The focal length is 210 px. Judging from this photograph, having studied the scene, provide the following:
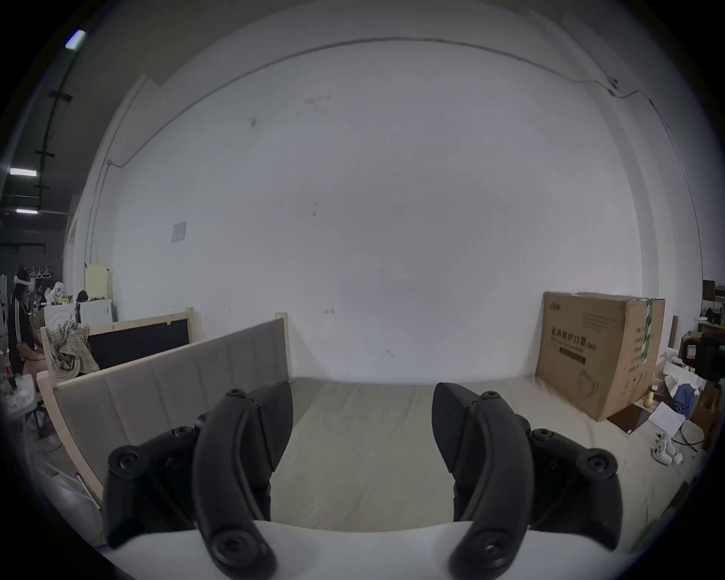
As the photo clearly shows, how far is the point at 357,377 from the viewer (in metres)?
1.14

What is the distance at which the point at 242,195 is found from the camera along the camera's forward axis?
1.21 m

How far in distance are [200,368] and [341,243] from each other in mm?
879

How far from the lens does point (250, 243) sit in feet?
3.98

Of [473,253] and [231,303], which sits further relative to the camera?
[231,303]

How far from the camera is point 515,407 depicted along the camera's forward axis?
0.69m

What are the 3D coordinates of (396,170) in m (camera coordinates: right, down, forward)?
(0.187, -0.665, 1.062)

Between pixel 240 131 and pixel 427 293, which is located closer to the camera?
pixel 427 293

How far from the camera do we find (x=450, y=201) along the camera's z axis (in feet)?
3.37

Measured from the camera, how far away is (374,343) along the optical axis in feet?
3.69

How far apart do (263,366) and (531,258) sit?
1.52 metres

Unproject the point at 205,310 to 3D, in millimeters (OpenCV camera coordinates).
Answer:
(-1139, 140, 1290)

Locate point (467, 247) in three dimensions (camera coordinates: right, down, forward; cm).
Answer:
(54.8, -22.6, 102.9)

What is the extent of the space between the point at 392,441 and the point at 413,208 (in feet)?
3.50

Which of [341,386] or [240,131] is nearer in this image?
[341,386]

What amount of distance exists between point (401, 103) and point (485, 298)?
1.32 metres

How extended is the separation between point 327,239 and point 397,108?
0.98m

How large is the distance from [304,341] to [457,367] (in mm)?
873

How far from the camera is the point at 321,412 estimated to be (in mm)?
812

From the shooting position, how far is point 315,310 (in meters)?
1.17

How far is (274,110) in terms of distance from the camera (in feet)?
3.81
